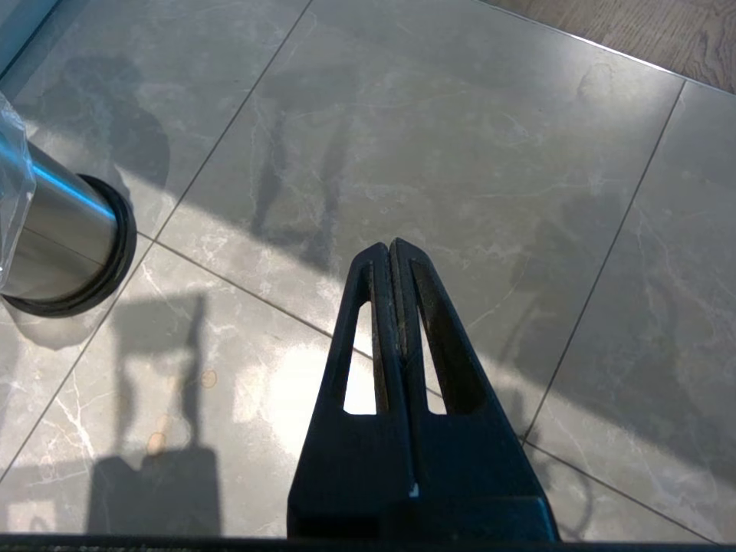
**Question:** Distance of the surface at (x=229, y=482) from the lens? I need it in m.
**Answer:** Approximately 0.645 m

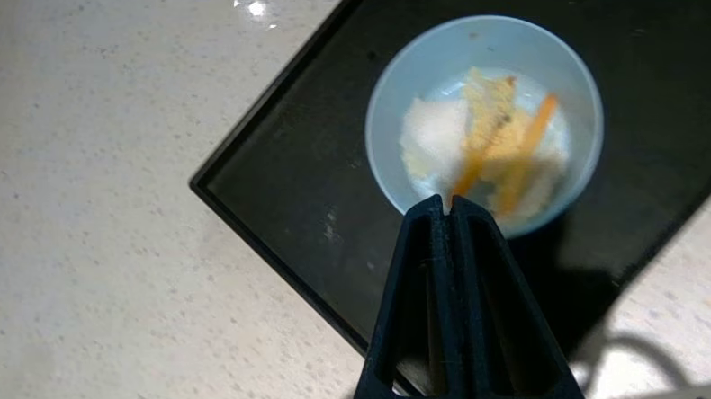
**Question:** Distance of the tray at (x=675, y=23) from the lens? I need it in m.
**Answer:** Approximately 0.341 m

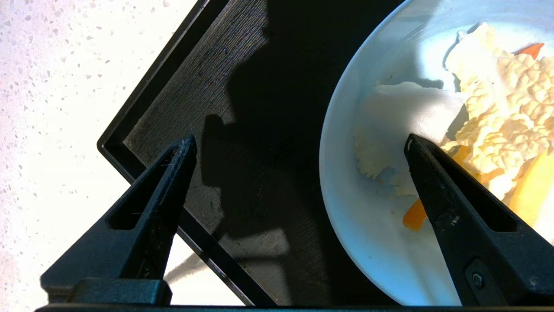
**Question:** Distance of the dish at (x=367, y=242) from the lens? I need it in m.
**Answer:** Approximately 0.113 m

